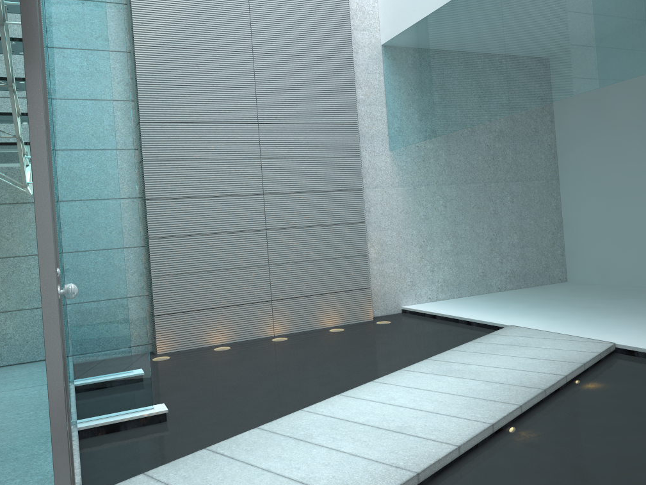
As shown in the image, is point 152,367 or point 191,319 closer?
point 152,367

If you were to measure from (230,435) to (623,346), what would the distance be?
241cm

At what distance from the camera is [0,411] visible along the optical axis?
307 cm

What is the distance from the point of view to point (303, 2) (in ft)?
16.8

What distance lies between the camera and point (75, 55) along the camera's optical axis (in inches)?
108

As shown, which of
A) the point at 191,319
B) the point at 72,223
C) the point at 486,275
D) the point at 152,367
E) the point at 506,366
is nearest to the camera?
the point at 72,223

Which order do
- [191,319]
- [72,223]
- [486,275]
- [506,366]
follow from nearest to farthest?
[72,223]
[506,366]
[191,319]
[486,275]

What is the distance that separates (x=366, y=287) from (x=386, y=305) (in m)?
0.43

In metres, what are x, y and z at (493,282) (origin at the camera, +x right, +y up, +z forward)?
(1.87, -0.43, 6.23)

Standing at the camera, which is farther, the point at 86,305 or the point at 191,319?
the point at 191,319

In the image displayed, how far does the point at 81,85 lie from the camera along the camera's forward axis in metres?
2.76

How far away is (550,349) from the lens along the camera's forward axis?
137 inches

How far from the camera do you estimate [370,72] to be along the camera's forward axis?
5.62 metres

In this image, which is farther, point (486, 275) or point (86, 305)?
point (486, 275)

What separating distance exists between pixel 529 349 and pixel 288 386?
1499mm

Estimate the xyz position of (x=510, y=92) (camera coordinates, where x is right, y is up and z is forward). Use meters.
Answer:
(1.38, 1.10, 4.12)

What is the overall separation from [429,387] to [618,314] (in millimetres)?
2368

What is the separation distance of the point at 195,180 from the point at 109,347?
216 centimetres

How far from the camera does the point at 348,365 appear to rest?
373 cm

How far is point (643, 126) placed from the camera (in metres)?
5.64

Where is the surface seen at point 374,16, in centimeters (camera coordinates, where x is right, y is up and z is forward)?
(52, 228, 564)

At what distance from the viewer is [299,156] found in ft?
16.7

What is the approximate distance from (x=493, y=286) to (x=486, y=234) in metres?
0.57
